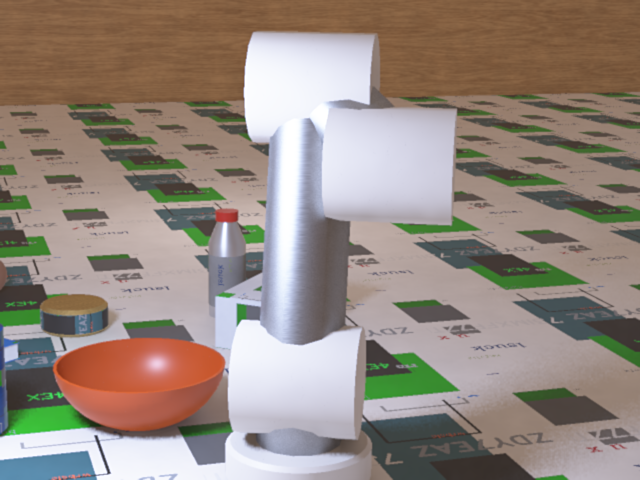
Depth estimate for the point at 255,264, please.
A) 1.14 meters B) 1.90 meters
B
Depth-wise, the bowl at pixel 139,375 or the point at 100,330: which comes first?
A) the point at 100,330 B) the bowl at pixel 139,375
B
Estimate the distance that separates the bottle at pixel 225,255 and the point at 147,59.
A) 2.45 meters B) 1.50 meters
A
